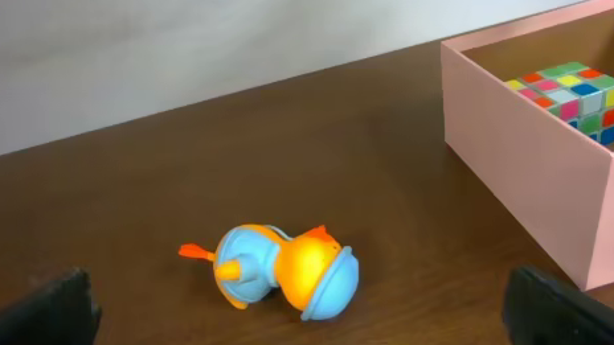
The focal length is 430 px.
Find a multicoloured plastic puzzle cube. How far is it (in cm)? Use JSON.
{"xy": [572, 90], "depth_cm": 34.0}
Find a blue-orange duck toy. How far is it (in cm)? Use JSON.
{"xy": [263, 261], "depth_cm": 27.7}
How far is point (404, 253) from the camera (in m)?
0.311
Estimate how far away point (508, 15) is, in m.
0.631
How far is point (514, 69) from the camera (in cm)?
37.9
